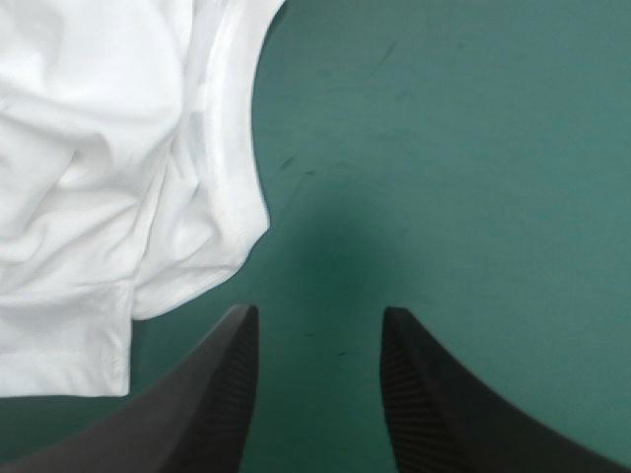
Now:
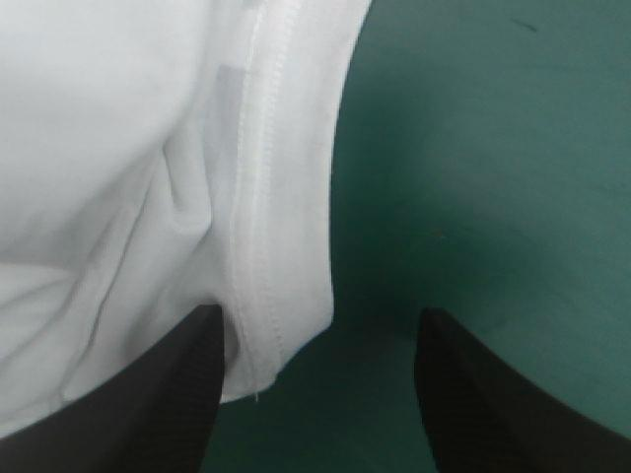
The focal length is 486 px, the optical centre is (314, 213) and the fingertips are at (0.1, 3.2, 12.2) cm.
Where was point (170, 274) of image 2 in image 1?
[181, 208]
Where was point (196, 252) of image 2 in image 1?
[194, 196]
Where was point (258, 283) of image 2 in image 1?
[227, 204]
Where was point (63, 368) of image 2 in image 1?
[134, 261]
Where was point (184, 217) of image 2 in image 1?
[185, 180]
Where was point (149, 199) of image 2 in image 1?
[167, 172]
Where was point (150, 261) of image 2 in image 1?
[171, 199]
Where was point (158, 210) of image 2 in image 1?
[172, 177]
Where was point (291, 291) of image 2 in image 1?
[242, 209]
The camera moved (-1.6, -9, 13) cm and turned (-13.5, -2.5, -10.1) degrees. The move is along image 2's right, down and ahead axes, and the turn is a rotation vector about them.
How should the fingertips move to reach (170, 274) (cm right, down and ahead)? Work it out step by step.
Match in image 1: (181, 208)
Lens distortion: small
With the camera's turn undone = (181, 208) rotated by (13.5, 2.5, 10.1) degrees = (212, 70)
Disparity in y = 70 - 274 = -204 px
Pixels from centre = 70 - 213 = -143 px
Depth = (focal length * move down - pixels from centre * move ahead) / disparity = (486 * (-9) - (-143) * 13) / (-204) = (-4374 - (-1859)) / (-204) = -2515 / (-204) = 12.3 cm
Right of the camera = (x - centre x) * depth / focal length = (170 - 314) * 12.3 / 486 = -3.6 cm
Down from the camera = (y - centre y) * depth / focal length = (274 - 213) * 12.3 / 486 = 1.5 cm
From the fingertips = (right, down, depth) - fingertips = (-3.6, 1.5, 12.3) - (0.1, 3.2, 12.2) = (-3.7, -1.7, 0.1) cm
Would closing now pinch that exact spot? maybe
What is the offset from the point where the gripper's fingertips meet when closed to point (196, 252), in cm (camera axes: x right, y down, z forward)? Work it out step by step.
Match in image 1: (194, 196)
Lens distortion: small
With the camera's turn undone = (194, 196) rotated by (13.5, 2.5, 10.1) degrees = (227, 60)
Disparity in y = 60 - 252 = -192 px
Pixels from centre = 60 - 213 = -153 px
Depth = (focal length * move down - pixels from centre * move ahead) / disparity = (486 * (-9) - (-153) * 13) / (-192) = (-4374 - (-1989)) / (-192) = -2385 / (-192) = 12.4 cm
Right of the camera = (x - centre x) * depth / focal length = (196 - 314) * 12.4 / 486 = -3.0 cm
Down from the camera = (y - centre y) * depth / focal length = (252 - 213) * 12.4 / 486 = 1.0 cm
From the fingertips = (right, down, depth) - fingertips = (-3.0, 1.0, 12.4) - (0.1, 3.2, 12.2) = (-3.1, -2.2, 0.2) cm
Would closing now pinch that exact spot? no
